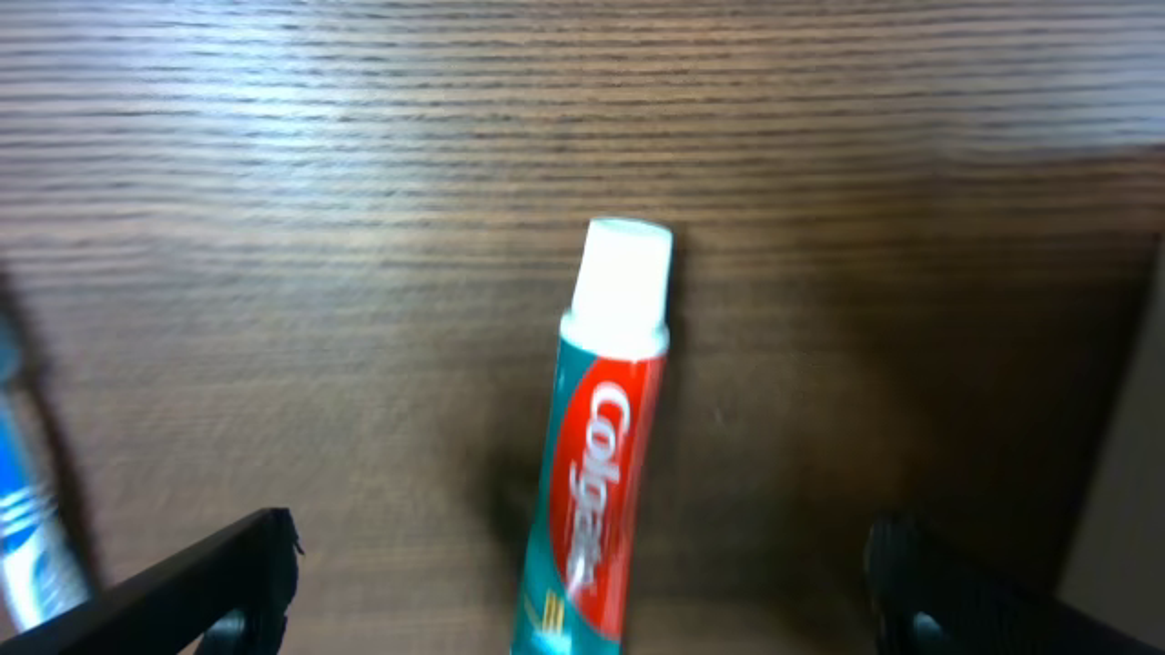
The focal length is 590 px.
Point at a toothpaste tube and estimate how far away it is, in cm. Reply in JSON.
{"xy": [612, 348], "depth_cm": 11.0}
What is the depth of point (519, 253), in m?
0.127
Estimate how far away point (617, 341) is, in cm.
11.0
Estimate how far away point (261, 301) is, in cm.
12.9
